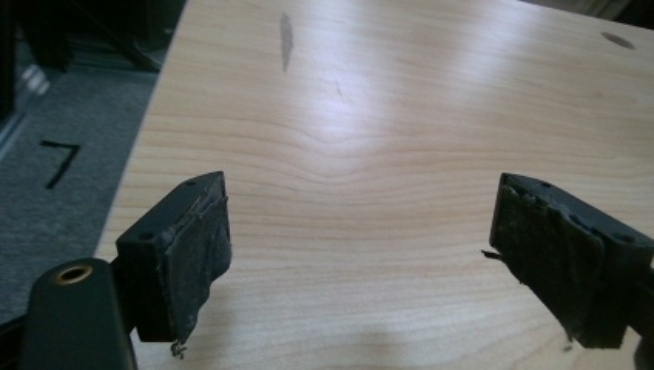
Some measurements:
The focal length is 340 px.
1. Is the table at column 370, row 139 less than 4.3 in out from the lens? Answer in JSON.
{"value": false}
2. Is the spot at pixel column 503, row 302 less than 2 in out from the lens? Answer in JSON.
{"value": false}
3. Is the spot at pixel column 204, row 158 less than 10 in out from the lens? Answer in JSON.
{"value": true}
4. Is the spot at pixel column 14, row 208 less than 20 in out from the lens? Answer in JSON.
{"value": false}
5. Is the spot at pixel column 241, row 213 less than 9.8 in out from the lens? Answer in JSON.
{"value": true}
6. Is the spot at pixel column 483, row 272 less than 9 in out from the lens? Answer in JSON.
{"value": true}
